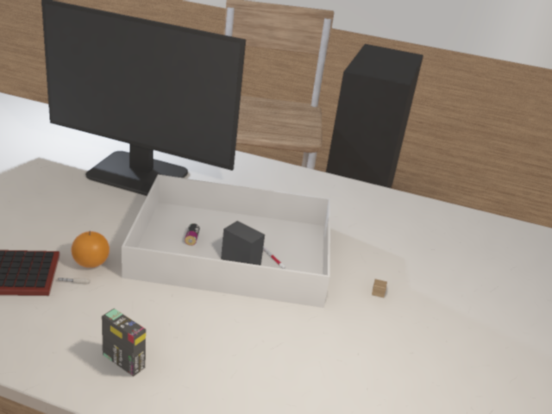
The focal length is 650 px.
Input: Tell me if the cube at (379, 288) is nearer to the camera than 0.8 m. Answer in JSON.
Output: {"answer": false}
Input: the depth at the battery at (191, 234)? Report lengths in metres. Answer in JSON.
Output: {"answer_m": 1.38}
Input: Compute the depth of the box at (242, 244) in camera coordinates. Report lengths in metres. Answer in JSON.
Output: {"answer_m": 1.30}
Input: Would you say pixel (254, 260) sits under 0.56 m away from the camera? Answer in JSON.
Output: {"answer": false}
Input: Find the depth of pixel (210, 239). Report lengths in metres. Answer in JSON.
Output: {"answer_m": 1.41}
